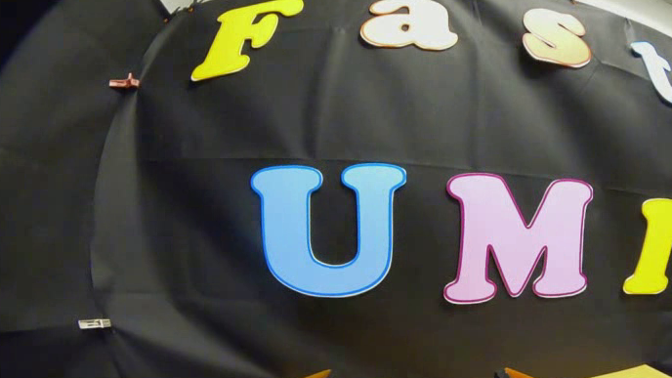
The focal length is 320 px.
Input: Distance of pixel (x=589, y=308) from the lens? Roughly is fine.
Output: 511 mm.
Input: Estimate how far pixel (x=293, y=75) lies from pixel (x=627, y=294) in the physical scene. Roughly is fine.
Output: 1051 mm.
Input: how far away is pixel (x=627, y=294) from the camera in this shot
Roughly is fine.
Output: 482 mm.
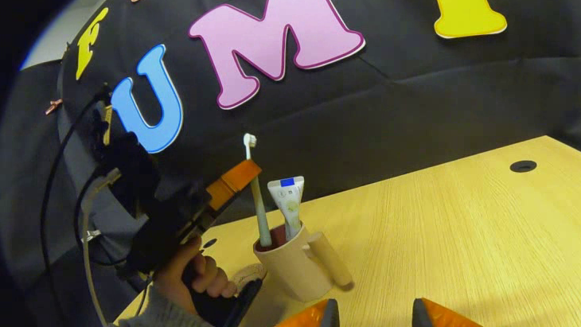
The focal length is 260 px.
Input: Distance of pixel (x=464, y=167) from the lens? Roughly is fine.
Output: 433 mm.
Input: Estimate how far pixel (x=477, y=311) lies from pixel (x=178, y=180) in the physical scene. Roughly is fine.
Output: 806 mm.
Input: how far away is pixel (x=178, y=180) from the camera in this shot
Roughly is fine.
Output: 755 mm.
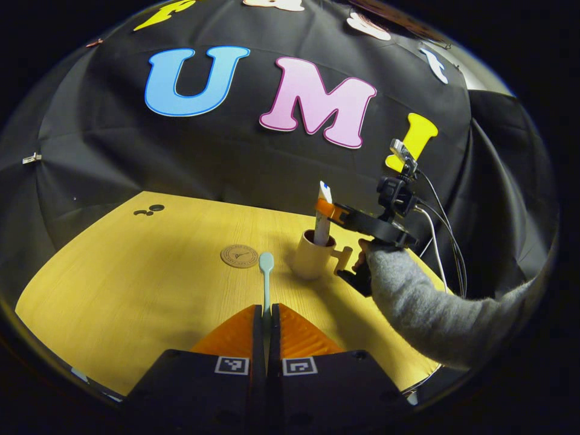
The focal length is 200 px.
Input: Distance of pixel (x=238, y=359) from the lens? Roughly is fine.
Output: 61 mm.
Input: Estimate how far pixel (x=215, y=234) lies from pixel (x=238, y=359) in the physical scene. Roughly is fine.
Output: 481 mm.
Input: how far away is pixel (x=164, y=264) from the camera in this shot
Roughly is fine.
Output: 331 mm.
